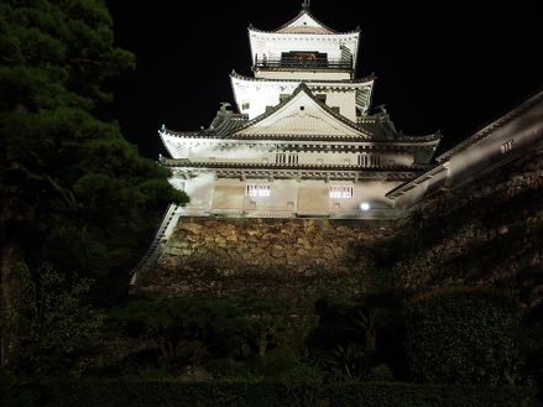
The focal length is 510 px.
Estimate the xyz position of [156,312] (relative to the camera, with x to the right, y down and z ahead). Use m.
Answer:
(-2.86, 2.71, 13.33)

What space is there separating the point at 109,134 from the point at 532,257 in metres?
11.6

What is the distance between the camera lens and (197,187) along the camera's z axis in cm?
2761

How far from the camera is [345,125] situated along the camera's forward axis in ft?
96.2

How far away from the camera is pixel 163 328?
14.2 metres

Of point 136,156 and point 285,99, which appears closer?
point 136,156

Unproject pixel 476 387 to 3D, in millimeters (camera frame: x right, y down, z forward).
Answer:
(3611, 3234, 8979)

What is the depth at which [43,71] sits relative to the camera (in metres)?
11.0

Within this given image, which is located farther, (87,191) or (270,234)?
(270,234)

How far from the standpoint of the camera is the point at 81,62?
42.4ft

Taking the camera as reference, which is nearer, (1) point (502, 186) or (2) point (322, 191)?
(1) point (502, 186)

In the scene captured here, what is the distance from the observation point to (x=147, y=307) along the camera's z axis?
13.5 m

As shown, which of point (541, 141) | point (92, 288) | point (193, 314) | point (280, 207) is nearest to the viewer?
point (193, 314)

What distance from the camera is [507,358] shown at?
9591mm

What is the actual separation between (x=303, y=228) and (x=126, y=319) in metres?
12.2

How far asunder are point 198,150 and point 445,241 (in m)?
15.5

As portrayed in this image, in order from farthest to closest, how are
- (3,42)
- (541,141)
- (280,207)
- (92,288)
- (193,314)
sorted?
(280,207)
(92,288)
(541,141)
(193,314)
(3,42)

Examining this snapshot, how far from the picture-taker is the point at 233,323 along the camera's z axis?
13684 millimetres

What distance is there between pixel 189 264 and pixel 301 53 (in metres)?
20.2

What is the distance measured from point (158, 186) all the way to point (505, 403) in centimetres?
791

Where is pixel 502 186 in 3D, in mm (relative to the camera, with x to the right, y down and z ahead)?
(8311, -613, 17881)

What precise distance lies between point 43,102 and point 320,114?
2107 centimetres

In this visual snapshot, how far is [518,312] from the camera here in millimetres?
10027
